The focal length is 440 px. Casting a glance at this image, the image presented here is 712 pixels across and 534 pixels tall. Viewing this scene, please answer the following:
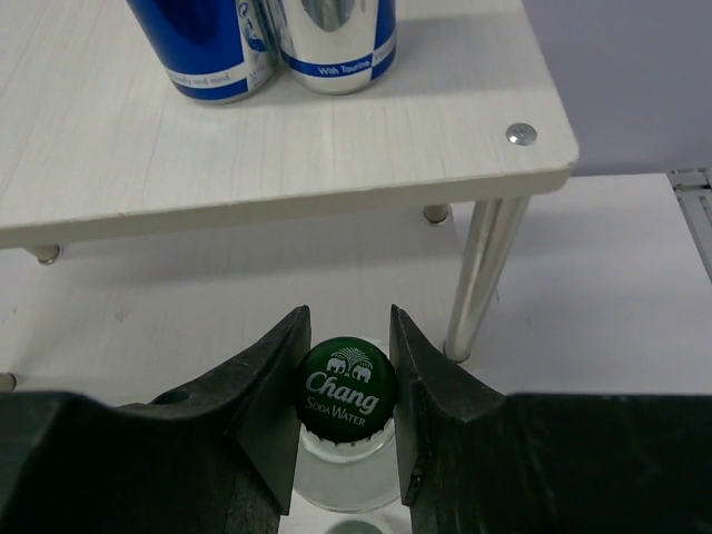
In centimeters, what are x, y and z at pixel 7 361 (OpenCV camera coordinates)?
(-37.9, 10.2, 45.8)

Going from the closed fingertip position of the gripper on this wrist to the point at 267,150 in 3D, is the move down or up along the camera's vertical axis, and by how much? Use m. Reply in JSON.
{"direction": "up", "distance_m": 0.067}

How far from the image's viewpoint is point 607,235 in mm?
538

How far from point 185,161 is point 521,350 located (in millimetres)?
408

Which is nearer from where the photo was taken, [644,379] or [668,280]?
[644,379]

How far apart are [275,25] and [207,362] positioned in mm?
347

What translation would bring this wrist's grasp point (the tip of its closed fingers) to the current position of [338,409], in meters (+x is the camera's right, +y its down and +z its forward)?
(-0.001, 0.017, -0.041)

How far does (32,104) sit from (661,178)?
0.66m

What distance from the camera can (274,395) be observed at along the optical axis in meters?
0.08

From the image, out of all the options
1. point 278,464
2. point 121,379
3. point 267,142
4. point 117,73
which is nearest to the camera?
point 278,464

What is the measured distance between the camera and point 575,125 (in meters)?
0.52

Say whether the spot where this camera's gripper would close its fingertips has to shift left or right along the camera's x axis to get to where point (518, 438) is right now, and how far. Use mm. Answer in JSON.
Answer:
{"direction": "right", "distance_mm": 17}

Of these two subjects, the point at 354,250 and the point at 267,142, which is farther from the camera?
the point at 354,250

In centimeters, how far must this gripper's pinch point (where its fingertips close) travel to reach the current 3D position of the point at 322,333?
29.9

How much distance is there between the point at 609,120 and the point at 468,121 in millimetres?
427

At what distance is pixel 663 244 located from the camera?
0.53 metres

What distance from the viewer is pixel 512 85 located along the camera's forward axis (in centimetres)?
19.0

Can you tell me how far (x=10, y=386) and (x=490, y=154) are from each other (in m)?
0.52

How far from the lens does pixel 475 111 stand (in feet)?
0.60

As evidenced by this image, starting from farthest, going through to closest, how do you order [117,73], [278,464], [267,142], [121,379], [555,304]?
[555,304] > [121,379] > [117,73] > [267,142] > [278,464]

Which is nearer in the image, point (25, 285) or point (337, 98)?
point (337, 98)

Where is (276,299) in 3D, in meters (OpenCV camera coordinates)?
(-0.094, 0.037, 0.464)

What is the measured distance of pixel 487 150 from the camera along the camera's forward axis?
17.4cm

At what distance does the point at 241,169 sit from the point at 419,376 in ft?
0.42

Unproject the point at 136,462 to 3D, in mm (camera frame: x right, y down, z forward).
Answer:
(-22, 19, 42)

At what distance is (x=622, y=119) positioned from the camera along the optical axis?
0.51 meters

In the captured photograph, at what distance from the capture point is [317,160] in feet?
0.59
